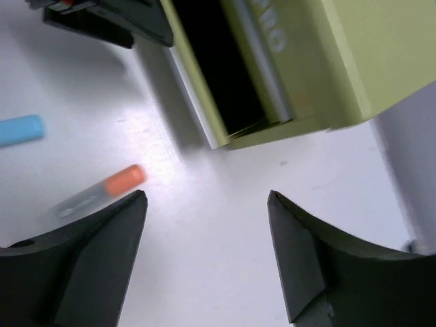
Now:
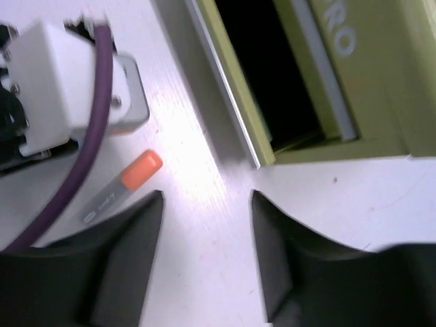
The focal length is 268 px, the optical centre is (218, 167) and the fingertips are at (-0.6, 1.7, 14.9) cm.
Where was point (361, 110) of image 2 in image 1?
[293, 96]
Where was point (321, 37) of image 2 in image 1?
[259, 36]
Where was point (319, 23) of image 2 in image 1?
[257, 25]
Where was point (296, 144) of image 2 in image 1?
[246, 129]
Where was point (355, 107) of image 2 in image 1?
[288, 94]
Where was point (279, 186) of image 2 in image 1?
[235, 169]
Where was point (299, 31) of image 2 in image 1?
[243, 32]
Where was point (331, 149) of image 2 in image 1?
[273, 130]
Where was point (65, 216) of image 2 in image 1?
[36, 211]
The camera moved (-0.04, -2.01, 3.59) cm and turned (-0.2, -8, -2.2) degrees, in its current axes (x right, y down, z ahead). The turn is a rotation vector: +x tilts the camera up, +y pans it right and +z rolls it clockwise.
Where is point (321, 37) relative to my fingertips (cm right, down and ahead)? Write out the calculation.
Same point in image 1: (259, 36)
Lens distortion: small
With the camera's turn undone = (259, 36) rotated by (0.2, 8, 2.2) degrees = (304, 33)
Shift in x = 304 - 321 = -17 px
Pixels from centre = 304 - 218 = 86 px
Depth = (focal length × move right - pixels from centre × move ahead) / shift = (268 × (-0.04) - 86 × 3.59) / (-17) = (-10.72 - 308.74) / (-17) = -319.46 / (-17) = 18.8 cm
Right of the camera ≈ 7.3 cm
Down from the camera ≈ -9.3 cm
Offset = (right, down, depth) - fingertips = (7.3, -9.3, 18.8) - (-0.6, 1.7, 14.9) = (7.9, -11.0, 3.9) cm
If I closed now, would that point be between the fingertips? no
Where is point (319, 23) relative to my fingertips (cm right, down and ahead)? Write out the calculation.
Same point in image 1: (257, 25)
Lens distortion: small, but the shift is too small to rely on once the turn is undone
Estimated depth ≈ 18.3 cm
Right of the camera ≈ 7.0 cm
Down from the camera ≈ -10.0 cm
Offset = (right, down, depth) - fingertips = (7.0, -10.0, 18.3) - (-0.6, 1.7, 14.9) = (7.6, -11.7, 3.4) cm
If I closed now, would that point be between the fingertips? no
